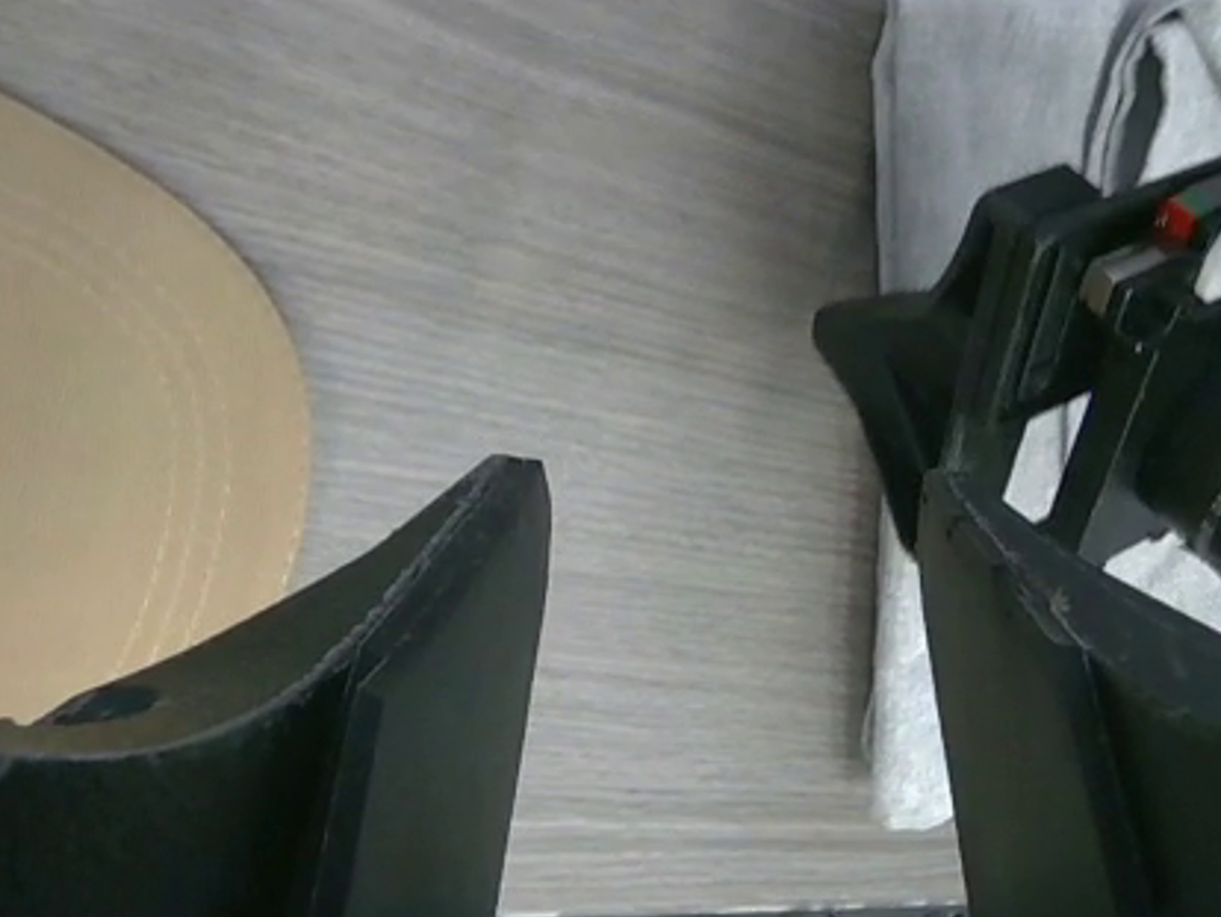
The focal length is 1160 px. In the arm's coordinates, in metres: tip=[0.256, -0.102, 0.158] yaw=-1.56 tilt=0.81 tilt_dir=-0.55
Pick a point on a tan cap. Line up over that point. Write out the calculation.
Tan cap: at (60, 396)
Where the gripper would land: (432, 306)
Error right in the picture ≈ -0.077 m
Error up in the picture ≈ -0.007 m
Picture right, in the arm's axes = (cos(yaw), sin(yaw)) = (cos(-1.56), sin(-1.56)) = (0.011, -1.000)
Picture up, in the arm's axes = (-sin(yaw), cos(yaw)) = (1.000, 0.011)
Move = error right * picture right + error up * picture up = -0.077 * (0.011, -1.000) + (-0.007) * (1.000, 0.011) = (-0.008, 0.077) m
New position = tip + move = (0.256, -0.102) + (-0.008, 0.077) = (0.248, -0.025) m
Length of the move = sqrt((-0.008)^2 + 0.077^2) = 0.077 m
Lined up already (within 0.02 m)? 0.077 >= 0.02, so no
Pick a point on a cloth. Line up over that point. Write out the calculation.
Cloth: at (1010, 81)
Where the gripper would land: (432, 306)
Error right in the picture ≈ 0.172 m
Error up in the picture ≈ 0.053 m
Picture right, in the arm's axes = (cos(yaw), sin(yaw)) = (cos(-1.56), sin(-1.56)) = (0.011, -1.000)
Picture up, in the arm's axes = (-sin(yaw), cos(yaw)) = (1.000, 0.011)
Move = error right * picture right + error up * picture up = 0.172 * (0.011, -1.000) + 0.053 * (1.000, 0.011) = (0.055, -0.171) m
New position = tip + move = (0.256, -0.102) + (0.055, -0.171) = (0.311, -0.273) m
Length of the move = sqrt(0.055^2 + (-0.171)^2) = 0.180 m
Lined up already (within 0.02 m)? 0.180 >= 0.02, so no
